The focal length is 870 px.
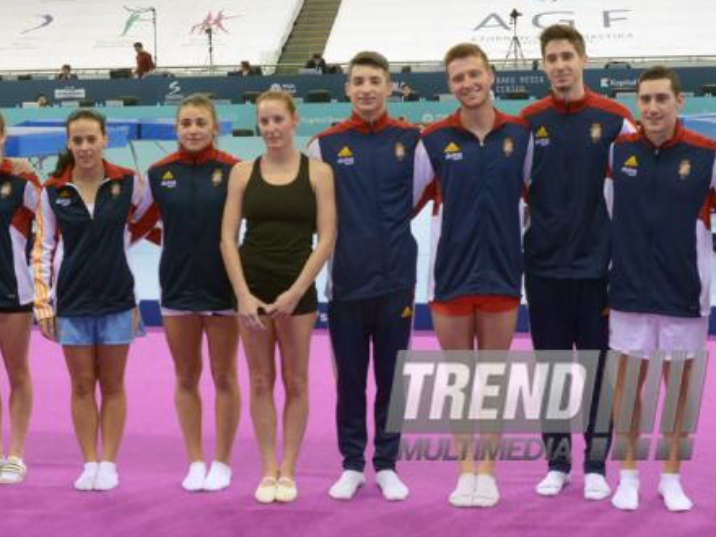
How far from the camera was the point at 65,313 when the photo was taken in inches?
132

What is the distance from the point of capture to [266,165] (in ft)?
10.8

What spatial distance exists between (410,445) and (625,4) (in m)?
18.8

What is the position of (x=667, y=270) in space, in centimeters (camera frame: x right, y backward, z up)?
(111, -317, -1)

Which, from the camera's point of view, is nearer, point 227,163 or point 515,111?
point 227,163

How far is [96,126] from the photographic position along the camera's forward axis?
133 inches

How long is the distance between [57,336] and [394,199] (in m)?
1.42

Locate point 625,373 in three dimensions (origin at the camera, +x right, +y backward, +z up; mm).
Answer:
(1002, -3308, -393)

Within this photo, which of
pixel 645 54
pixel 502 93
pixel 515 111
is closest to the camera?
pixel 515 111

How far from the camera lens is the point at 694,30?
19103mm

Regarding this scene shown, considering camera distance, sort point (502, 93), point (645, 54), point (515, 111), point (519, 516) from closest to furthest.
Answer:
1. point (519, 516)
2. point (515, 111)
3. point (502, 93)
4. point (645, 54)

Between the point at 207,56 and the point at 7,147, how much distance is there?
45.3ft

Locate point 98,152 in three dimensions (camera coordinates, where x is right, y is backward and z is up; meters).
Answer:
(-1.02, -3.38, 0.46)

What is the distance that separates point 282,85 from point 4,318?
40.0ft

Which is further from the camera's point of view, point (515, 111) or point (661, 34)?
point (661, 34)

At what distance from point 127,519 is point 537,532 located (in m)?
1.45

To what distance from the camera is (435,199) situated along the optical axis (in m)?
3.44

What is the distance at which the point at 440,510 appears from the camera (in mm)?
3212

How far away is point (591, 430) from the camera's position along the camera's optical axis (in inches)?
134

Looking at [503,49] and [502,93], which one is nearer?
[502,93]

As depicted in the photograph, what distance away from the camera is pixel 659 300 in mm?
3178

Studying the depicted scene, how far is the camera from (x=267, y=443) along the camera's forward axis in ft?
11.0

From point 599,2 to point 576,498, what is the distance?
63.1 ft
